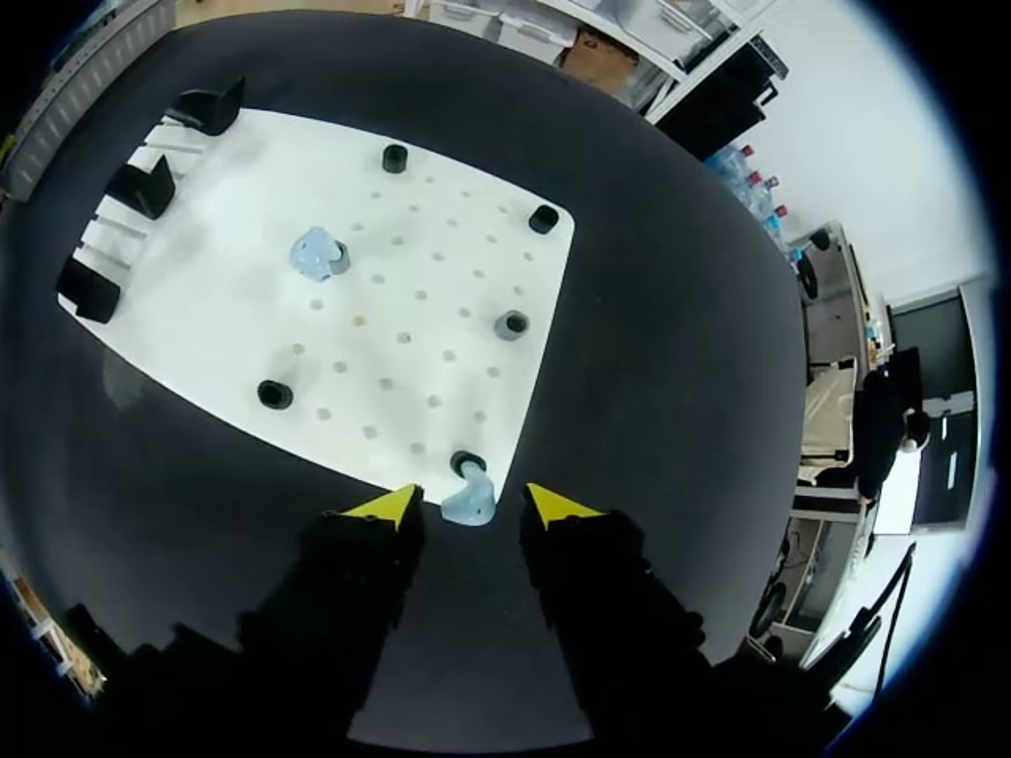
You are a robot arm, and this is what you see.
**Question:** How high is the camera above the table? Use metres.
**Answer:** 0.139

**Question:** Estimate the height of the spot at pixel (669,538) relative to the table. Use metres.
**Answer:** 0.000

